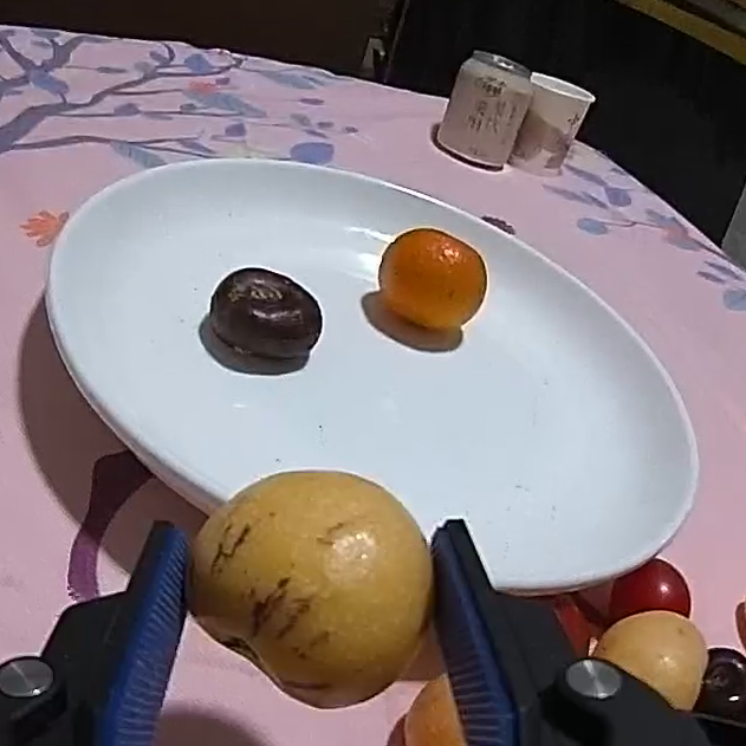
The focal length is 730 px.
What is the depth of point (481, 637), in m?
0.09
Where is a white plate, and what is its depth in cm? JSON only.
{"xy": [550, 434], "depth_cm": 28.3}
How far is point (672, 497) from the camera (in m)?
0.23
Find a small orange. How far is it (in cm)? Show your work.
Location: (432, 280)
Edges: (382, 256), (482, 302)
Apparent size = √((482 - 382)² + (302 - 256)²) = 110 px
Actual size ≈ 4.6 cm
Distance from the camera = focal length × actual size / apparent size = 730 × 4.6 / 110 = 30.5 cm
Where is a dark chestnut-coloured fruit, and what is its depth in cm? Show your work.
Location: (260, 312)
Edges: (212, 299), (321, 330)
Apparent size = √((321 - 212)² + (330 - 299)²) = 113 px
Actual size ≈ 4.1 cm
Distance from the camera = focal length × actual size / apparent size = 730 × 4.1 / 113 = 26.5 cm
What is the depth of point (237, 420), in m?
0.24
